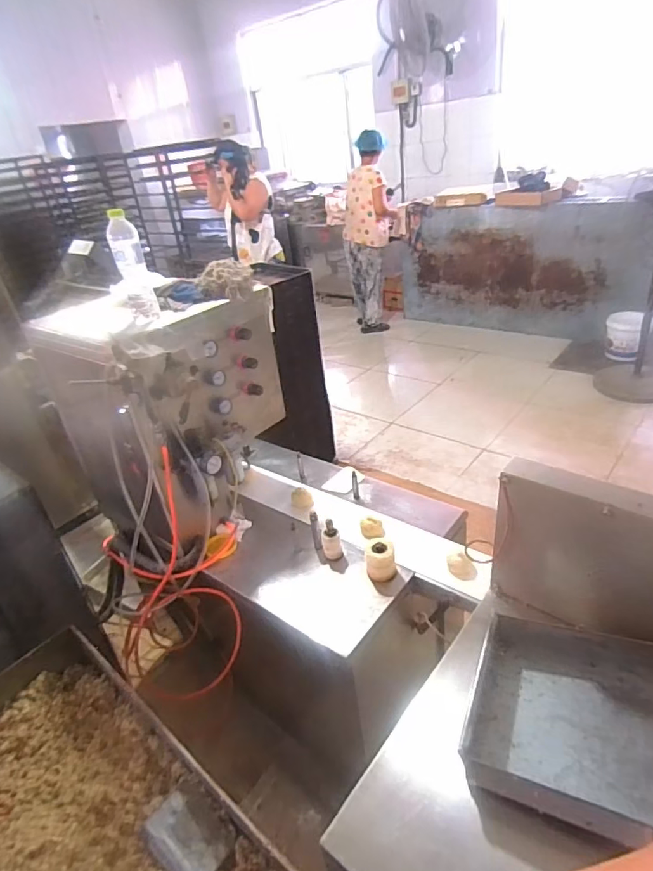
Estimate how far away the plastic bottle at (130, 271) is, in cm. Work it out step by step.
Endpoints: (113, 208), (150, 320)
Real size ≈ 26.5 cm
Size in pixels = √((150 − 113)² + (320 − 208)²) = 118 px
Focal length ≈ 500 px
Depth = focal length × real size / size in pixels = 500 × 26.5 / 118 = 112.3 cm
